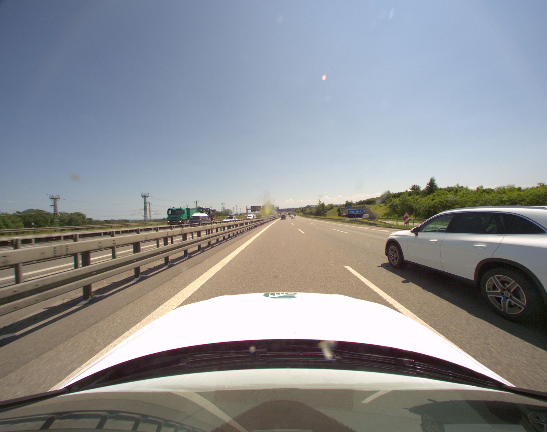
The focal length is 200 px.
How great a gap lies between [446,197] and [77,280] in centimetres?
5131

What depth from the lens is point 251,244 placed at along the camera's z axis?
11.0 m

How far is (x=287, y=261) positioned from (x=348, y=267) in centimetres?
200

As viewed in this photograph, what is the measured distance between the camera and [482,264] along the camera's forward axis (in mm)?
3266

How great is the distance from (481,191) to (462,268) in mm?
47285

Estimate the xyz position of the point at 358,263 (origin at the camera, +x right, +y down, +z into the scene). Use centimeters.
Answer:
(247, 149, 626)

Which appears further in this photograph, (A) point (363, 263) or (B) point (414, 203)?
(B) point (414, 203)

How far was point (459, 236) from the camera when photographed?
3884 mm

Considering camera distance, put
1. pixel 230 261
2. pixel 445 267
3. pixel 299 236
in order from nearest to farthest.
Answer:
pixel 445 267 < pixel 230 261 < pixel 299 236

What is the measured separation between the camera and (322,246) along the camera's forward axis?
9984mm

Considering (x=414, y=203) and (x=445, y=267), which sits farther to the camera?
(x=414, y=203)

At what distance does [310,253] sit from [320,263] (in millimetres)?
1717

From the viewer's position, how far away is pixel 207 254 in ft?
26.8

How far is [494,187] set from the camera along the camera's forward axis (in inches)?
1396

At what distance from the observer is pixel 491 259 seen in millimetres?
3119

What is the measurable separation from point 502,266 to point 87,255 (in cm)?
694

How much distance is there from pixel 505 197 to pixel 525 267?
114ft

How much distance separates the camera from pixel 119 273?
4.09 metres

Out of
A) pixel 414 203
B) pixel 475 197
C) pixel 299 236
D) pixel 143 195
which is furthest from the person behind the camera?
pixel 143 195

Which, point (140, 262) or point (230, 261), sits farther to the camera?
point (230, 261)

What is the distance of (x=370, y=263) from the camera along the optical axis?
624cm

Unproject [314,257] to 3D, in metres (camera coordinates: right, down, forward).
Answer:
(1.32, 1.50, 7.34)

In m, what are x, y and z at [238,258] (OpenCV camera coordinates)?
(-1.38, 1.55, 7.37)
